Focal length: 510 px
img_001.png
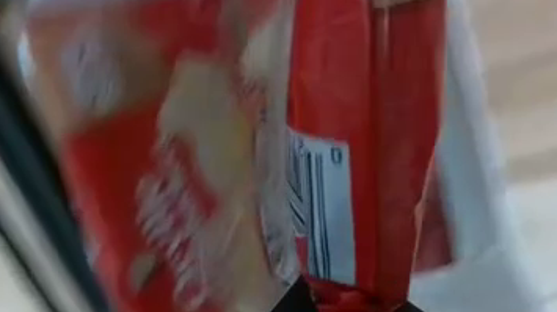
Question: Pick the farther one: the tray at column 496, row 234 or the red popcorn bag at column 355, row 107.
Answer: The tray

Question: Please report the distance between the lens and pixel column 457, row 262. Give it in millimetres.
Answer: 282 mm

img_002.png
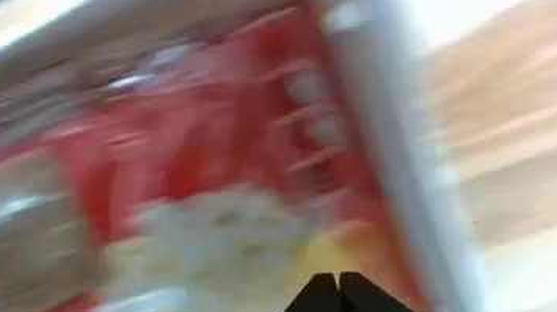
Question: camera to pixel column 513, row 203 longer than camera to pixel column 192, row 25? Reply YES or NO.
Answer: YES

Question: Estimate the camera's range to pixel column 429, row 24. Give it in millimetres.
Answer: 131 mm

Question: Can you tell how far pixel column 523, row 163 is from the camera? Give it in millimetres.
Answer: 143 mm

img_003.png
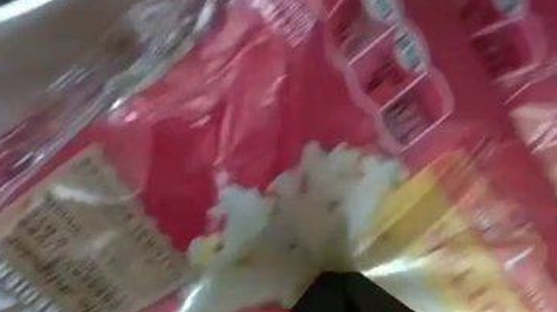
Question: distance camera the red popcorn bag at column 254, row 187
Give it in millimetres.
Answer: 98 mm

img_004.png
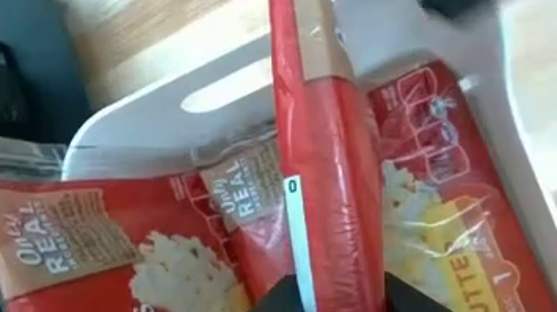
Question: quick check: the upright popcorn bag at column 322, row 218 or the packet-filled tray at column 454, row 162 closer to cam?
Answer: The upright popcorn bag

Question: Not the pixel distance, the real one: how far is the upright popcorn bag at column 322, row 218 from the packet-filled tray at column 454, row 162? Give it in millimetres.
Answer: 117 mm

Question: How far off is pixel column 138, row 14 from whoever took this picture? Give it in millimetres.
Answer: 269 mm

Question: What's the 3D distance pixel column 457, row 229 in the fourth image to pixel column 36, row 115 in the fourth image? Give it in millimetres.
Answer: 190 mm

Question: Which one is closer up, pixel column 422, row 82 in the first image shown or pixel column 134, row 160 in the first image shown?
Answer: Pixel column 422, row 82 in the first image shown

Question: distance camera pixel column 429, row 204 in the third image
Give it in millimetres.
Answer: 103 mm

